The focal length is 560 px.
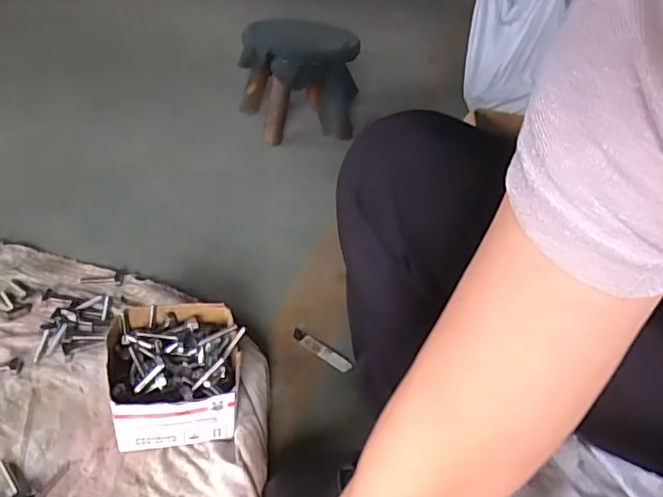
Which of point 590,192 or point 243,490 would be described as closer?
point 590,192

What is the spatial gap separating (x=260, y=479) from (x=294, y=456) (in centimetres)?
5.0

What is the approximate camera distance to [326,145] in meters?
1.324

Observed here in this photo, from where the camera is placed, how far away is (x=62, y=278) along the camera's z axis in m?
0.825

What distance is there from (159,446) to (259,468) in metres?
0.119

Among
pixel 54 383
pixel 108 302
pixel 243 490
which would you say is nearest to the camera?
pixel 243 490

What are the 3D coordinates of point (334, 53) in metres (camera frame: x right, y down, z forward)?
(0.006, -0.437, 1.250)

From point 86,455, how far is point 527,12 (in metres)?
1.432

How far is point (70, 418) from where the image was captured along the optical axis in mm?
639

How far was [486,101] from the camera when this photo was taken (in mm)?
1500

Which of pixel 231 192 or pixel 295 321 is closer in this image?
pixel 295 321

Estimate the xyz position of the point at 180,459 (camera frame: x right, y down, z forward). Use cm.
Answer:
(-16.7, 23.4, 61.6)

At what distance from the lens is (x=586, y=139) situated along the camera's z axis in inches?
7.62

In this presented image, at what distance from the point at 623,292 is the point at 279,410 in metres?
0.532

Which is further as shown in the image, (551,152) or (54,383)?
(54,383)

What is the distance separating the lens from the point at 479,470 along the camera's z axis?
260 millimetres

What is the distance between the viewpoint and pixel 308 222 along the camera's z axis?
1.052 m

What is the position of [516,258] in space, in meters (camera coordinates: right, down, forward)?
(0.075, 0.004, 0.228)

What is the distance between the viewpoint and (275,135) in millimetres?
1305

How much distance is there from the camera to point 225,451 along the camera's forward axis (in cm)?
60.8

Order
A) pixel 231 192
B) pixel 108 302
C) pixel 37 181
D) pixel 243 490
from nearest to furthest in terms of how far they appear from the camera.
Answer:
1. pixel 243 490
2. pixel 108 302
3. pixel 231 192
4. pixel 37 181

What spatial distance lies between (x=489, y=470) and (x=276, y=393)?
1.529ft

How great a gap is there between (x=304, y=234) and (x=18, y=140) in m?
0.979
